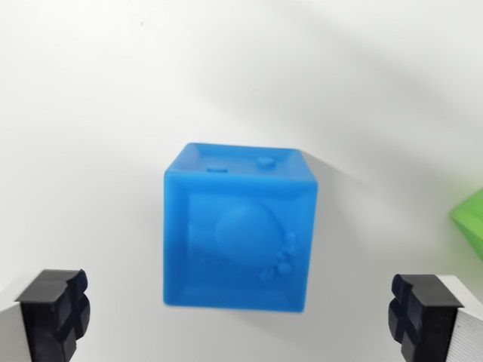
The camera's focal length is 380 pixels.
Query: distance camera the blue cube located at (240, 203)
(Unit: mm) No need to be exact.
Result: roughly 137 millimetres
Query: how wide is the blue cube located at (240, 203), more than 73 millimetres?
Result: no
